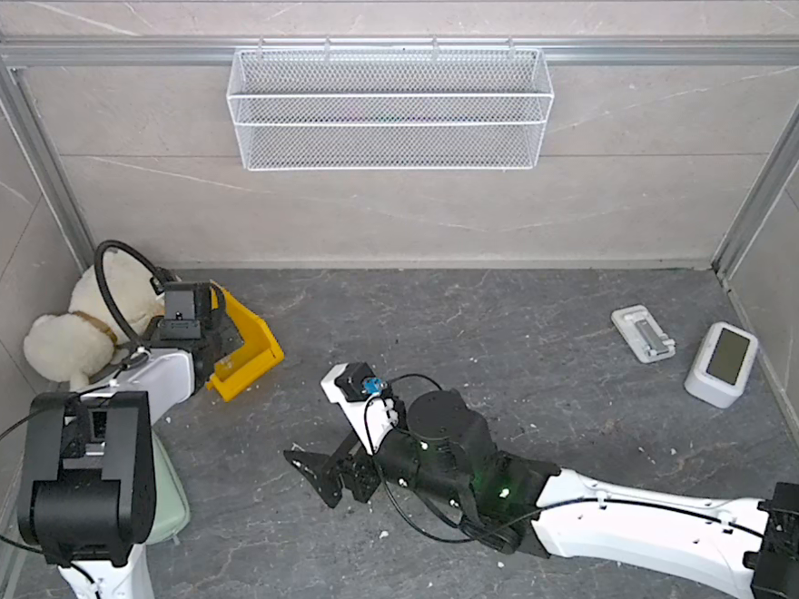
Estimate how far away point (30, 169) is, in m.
1.062
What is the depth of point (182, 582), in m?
0.870
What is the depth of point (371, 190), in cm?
115.1
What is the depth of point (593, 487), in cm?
57.1
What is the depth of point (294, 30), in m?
0.929
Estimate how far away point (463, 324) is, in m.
1.150
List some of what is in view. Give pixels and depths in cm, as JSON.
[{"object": "white wire mesh basket", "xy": [298, 116], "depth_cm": 90.5}]
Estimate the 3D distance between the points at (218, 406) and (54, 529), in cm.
51.7
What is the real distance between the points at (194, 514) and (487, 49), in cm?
76.5
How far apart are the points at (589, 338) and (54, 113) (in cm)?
93.7
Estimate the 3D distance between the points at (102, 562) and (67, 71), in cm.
75.0
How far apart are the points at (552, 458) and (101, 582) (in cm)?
65.1
